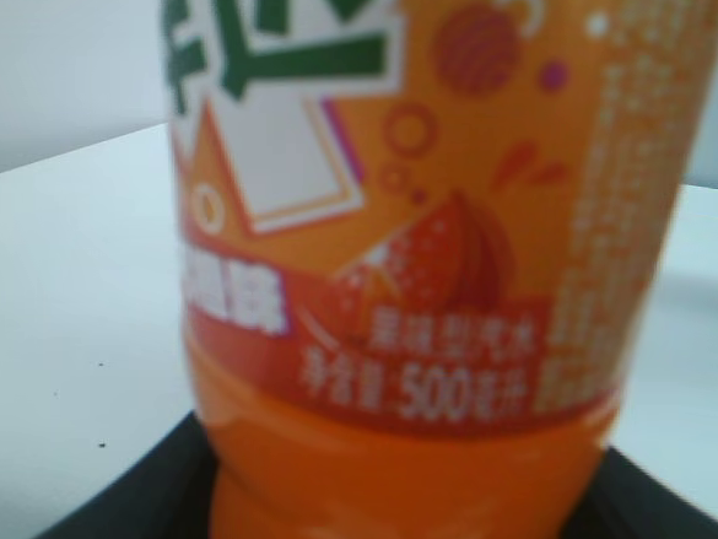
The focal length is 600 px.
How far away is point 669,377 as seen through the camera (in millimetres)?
298

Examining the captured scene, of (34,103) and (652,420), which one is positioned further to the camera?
(34,103)

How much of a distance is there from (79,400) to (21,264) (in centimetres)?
13.5

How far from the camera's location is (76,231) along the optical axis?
15.96 inches

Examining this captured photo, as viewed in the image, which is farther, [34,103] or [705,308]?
[34,103]

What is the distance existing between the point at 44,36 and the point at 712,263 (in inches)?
23.17

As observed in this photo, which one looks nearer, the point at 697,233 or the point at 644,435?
the point at 644,435

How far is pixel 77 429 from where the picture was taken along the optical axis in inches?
9.93

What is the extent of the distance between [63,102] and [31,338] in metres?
0.375

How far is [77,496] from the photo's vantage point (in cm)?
22.3

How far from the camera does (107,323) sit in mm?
320

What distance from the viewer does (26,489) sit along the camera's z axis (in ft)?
0.734

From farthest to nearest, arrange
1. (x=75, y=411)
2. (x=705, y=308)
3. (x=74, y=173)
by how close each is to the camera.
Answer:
(x=74, y=173), (x=705, y=308), (x=75, y=411)

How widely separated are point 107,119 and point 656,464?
1.964 ft

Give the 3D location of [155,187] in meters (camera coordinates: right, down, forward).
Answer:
(-0.163, -0.066, 0.486)

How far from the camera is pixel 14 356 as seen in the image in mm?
288

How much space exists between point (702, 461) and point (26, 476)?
10.44 inches

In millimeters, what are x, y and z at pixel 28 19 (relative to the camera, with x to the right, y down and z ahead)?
(-294, -223, 540)

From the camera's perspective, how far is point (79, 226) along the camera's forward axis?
41.1 centimetres

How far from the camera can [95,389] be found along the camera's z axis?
0.274 meters

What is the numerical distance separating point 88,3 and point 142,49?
0.073 metres

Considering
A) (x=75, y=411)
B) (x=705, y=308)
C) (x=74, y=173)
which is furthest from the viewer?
(x=74, y=173)

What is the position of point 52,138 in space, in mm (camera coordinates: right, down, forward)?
(-301, -129, 598)
